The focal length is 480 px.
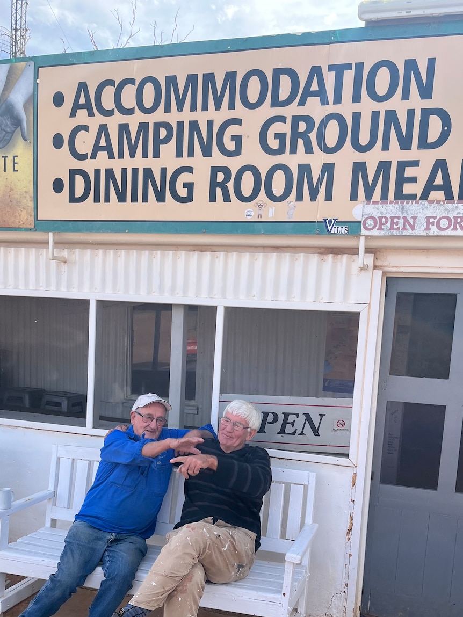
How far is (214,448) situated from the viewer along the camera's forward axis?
2.96 meters

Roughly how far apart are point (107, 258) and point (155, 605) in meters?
2.22

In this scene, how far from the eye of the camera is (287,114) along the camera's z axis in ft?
9.86

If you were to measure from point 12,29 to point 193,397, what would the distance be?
64.1 ft

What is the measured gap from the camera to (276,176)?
9.95ft

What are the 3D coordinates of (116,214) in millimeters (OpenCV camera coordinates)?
(-800, -656, 3318)

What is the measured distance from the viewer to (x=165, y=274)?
11.1ft

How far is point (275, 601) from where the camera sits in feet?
8.16

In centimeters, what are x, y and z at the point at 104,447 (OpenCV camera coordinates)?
(-80, 87, 300)

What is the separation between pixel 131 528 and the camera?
2.89m

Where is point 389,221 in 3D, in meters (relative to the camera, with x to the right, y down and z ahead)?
(0.95, -0.52, 2.84)

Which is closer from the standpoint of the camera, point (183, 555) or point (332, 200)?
point (183, 555)

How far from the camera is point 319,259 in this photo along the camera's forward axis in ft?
10.2

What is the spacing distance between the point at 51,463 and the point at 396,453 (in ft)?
7.81

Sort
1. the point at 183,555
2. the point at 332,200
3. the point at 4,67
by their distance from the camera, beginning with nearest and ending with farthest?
the point at 183,555, the point at 332,200, the point at 4,67

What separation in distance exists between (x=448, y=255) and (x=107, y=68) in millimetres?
2590

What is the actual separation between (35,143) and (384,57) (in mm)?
2436

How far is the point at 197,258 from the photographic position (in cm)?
331

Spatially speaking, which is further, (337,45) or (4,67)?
(4,67)

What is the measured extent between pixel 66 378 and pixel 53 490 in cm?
338

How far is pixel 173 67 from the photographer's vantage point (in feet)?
10.4

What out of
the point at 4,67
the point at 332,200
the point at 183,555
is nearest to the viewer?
the point at 183,555

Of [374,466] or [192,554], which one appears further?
[374,466]
